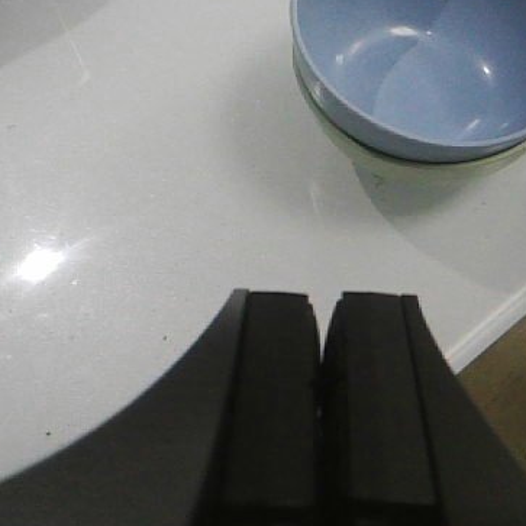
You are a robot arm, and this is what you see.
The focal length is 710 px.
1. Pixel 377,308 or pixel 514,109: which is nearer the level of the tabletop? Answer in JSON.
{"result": "pixel 514,109"}
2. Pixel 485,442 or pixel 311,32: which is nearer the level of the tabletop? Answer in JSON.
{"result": "pixel 311,32"}
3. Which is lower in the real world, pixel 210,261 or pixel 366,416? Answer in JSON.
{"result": "pixel 210,261"}
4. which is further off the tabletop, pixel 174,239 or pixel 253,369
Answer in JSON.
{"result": "pixel 253,369"}
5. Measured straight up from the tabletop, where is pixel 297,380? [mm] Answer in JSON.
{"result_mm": 233}
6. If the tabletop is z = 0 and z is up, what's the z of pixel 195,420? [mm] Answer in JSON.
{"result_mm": 245}
